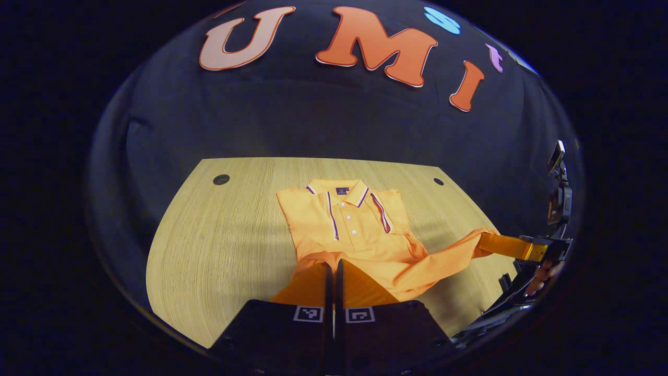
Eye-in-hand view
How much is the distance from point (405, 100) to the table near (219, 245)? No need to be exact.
About 72 centimeters
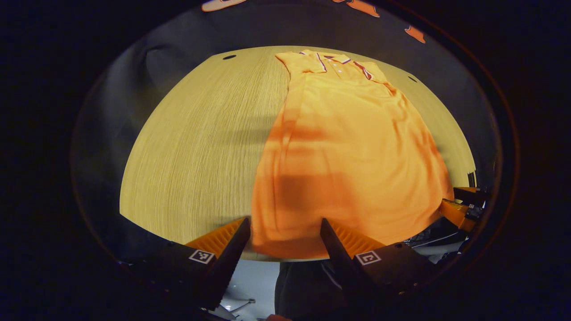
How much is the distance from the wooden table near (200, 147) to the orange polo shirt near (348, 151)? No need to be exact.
About 21 centimeters
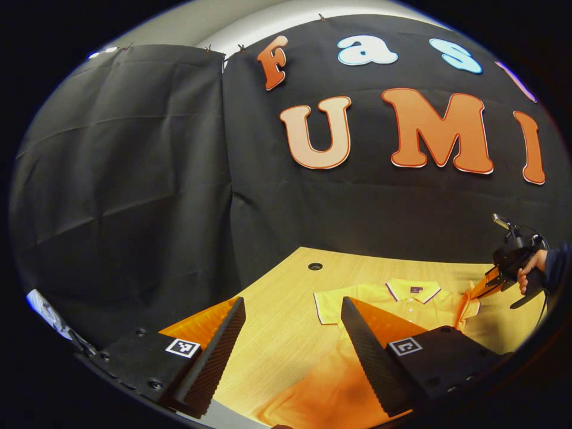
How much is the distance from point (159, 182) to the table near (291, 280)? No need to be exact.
About 64 centimeters
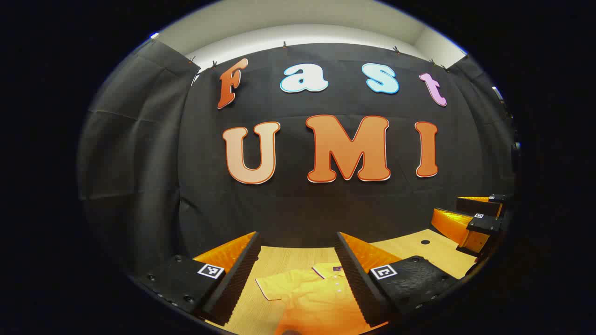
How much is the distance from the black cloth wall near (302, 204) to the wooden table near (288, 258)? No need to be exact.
About 30 centimeters
